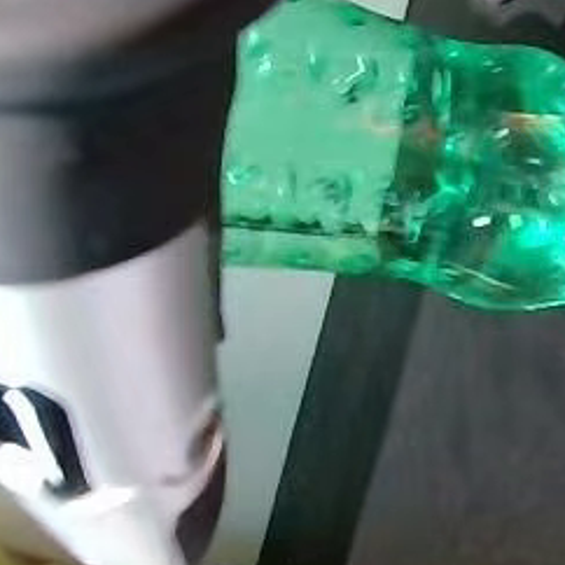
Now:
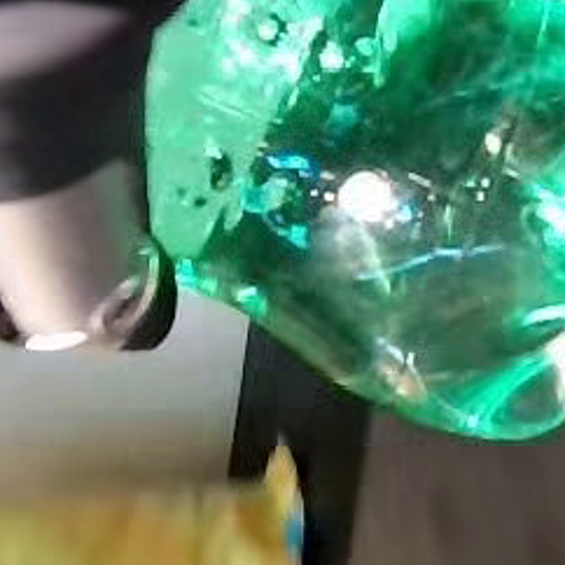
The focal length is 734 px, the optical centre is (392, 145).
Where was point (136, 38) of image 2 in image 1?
on the gripper
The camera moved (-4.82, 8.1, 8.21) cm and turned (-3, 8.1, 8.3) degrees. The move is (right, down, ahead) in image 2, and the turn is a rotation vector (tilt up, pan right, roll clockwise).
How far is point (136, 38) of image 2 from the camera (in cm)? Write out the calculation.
In image 1: it moves with the camera, so can't triangulate
Depth by eye ≈ 6.5 cm
